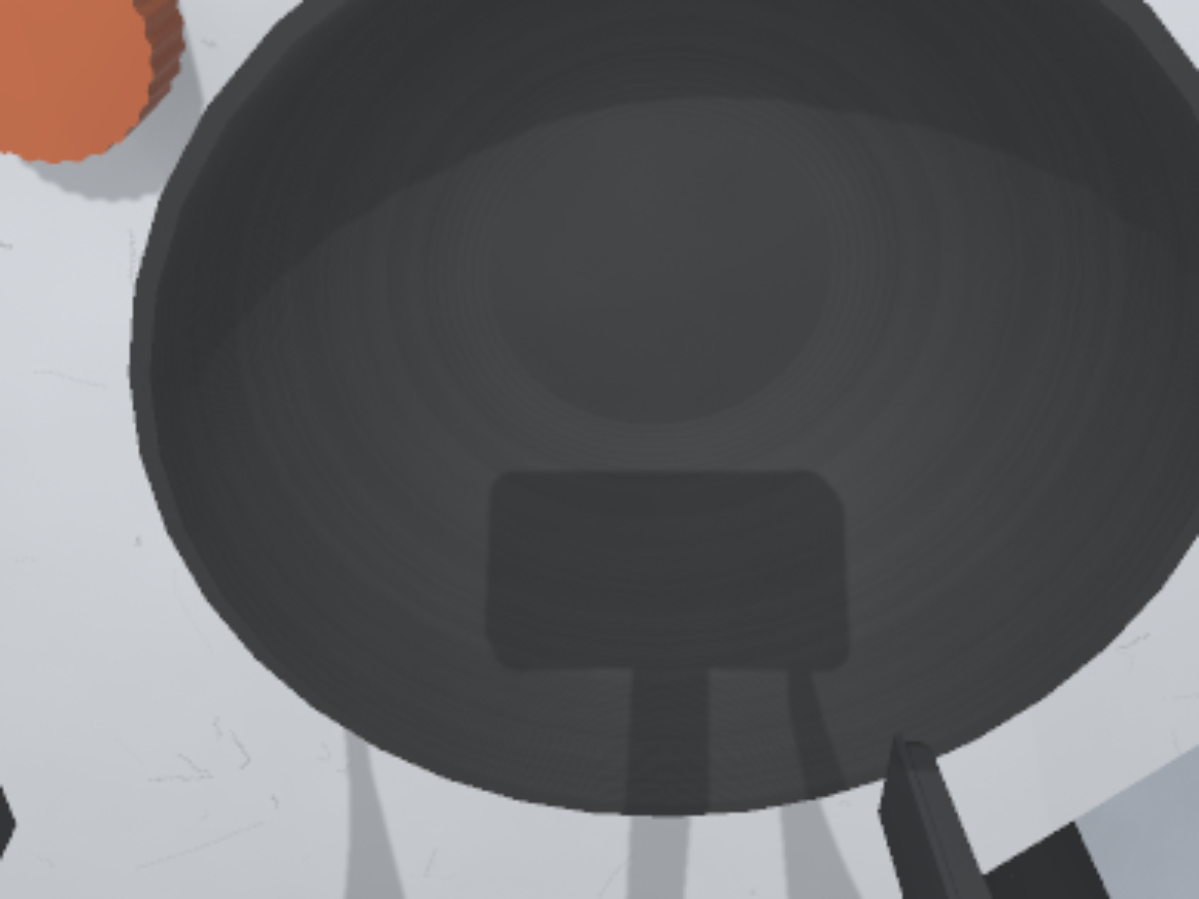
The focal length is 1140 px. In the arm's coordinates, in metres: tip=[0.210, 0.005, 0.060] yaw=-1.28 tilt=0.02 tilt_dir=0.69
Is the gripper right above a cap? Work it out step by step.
Cap: at (44, 29)
Where the gripper would land: (494, 299)
Gap right in the image ≈ -0.069 m
Gap up in the image ≈ 0.056 m
Image right, in the arm's axes = (cos(yaw), sin(yaw)) = (cos(-1.28), sin(-1.28)) = (0.287, -0.958)
Image up, in the arm's axes = (-sin(yaw), cos(yaw)) = (0.958, 0.287)
Move = gap right * image right + gap up * image up = -0.069 * (0.287, -0.958) + 0.056 * (0.958, 0.287) = (0.034, 0.082) m
Goal = tip + move = (0.210, 0.005) + (0.034, 0.082) = (0.244, 0.087) m
Distance to move = sqrt(0.034^2 + 0.082^2) = 0.089 m
Lined up (within 0.02 m)? 0.089 >= 0.02, so no
